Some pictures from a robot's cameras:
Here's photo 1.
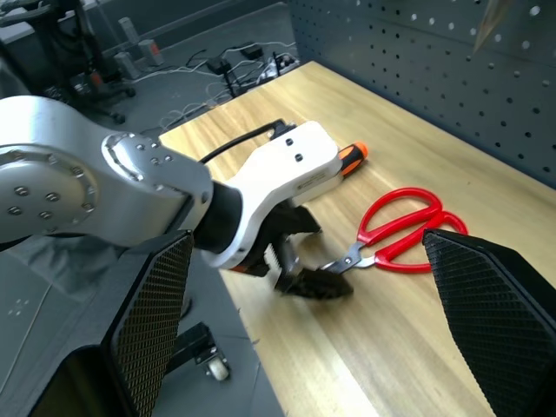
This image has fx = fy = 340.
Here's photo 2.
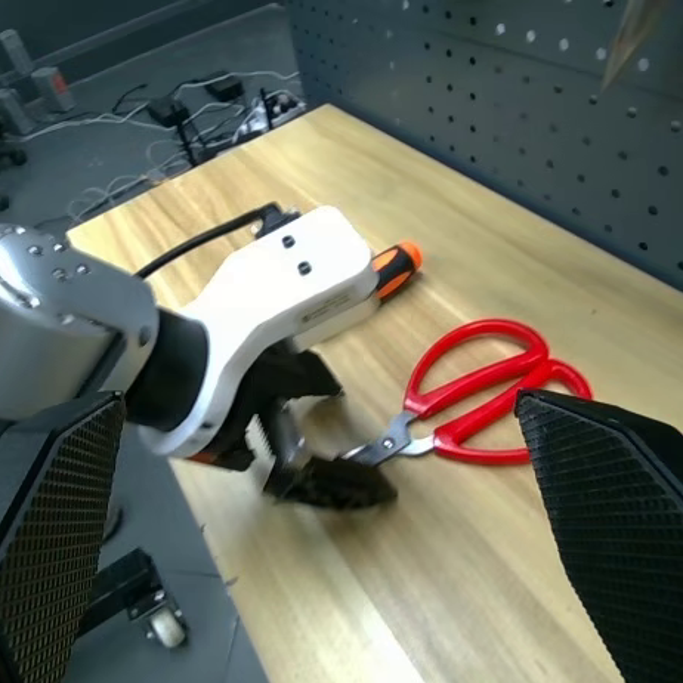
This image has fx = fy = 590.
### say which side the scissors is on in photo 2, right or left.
right

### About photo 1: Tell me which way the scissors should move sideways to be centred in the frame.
left

